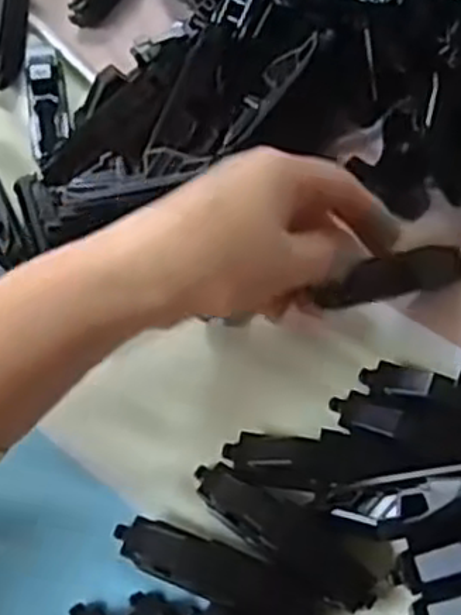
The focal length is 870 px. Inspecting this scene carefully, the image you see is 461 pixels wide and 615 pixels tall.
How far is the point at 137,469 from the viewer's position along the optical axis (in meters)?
0.358

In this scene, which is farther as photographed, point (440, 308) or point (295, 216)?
point (440, 308)

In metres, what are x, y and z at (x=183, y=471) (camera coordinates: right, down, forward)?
(-0.018, 0.066, 0.356)

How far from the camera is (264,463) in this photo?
13.78 inches

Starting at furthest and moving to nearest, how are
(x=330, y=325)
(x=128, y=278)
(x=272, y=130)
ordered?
(x=272, y=130), (x=330, y=325), (x=128, y=278)

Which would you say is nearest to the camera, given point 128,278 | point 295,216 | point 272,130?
point 128,278

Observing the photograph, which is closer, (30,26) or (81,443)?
(81,443)

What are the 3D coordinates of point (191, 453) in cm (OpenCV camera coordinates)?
(-1.6, 5.9, 35.8)

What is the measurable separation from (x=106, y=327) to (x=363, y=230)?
12.2cm

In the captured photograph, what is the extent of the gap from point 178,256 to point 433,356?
0.137 meters

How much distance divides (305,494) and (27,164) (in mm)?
212

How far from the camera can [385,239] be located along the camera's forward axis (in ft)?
1.196

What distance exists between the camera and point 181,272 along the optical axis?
0.295m

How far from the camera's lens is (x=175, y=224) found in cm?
29.6

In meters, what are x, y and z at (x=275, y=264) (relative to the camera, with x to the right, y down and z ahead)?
(0.017, -0.016, 0.317)

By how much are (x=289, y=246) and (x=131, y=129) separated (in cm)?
13.0

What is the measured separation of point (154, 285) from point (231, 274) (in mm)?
29

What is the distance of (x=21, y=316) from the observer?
294 millimetres

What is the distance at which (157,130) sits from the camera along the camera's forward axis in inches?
16.17

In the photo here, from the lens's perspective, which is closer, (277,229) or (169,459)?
(277,229)

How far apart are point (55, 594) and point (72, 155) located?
0.196m

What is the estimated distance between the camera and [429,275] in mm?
380

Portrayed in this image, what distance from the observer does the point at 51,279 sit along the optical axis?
0.971 ft
